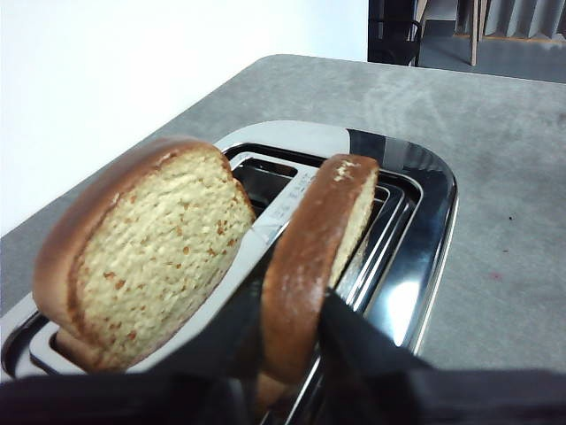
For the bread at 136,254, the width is 0.066 metres.
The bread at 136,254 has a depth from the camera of 0.166 metres.
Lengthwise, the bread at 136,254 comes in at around 0.103 metres.
